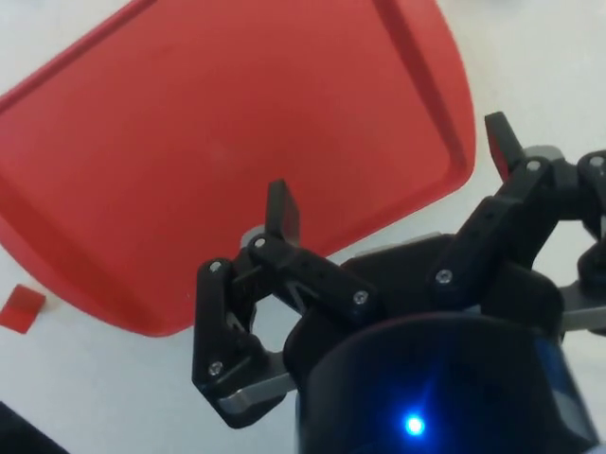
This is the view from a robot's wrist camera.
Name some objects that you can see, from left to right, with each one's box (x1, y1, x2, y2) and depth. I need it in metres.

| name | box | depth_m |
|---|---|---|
| red plastic tray | [0, 0, 474, 336] | 0.468 |
| small red square | [0, 285, 45, 334] | 0.534 |

